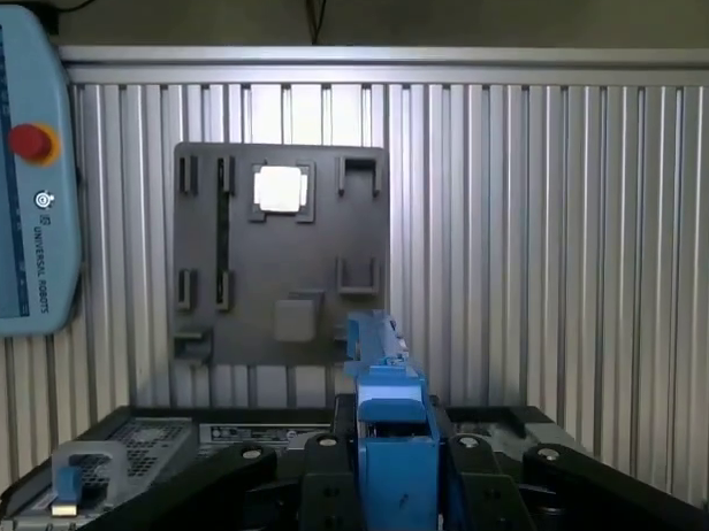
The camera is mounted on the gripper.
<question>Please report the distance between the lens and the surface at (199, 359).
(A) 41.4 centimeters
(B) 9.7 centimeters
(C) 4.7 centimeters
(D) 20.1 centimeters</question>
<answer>(A)</answer>
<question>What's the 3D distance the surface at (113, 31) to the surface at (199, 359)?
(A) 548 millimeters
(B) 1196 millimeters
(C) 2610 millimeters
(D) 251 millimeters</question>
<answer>(B)</answer>
